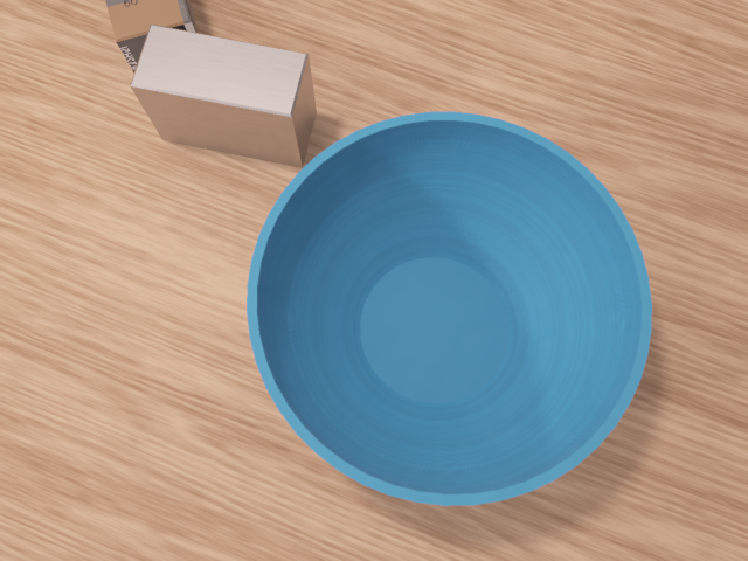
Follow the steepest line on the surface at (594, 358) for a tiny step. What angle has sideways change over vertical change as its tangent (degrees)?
About 28°

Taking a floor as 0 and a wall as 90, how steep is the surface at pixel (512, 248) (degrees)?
About 47°

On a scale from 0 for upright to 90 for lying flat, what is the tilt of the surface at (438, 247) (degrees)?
About 48°

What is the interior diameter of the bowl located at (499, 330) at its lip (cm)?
About 12.5 cm

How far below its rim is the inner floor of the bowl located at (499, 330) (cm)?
About 5.6 cm

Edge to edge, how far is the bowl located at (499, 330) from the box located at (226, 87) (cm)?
About 2.4 cm

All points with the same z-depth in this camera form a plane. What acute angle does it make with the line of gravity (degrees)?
About 75°

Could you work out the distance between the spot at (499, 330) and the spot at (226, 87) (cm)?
About 14.1 cm

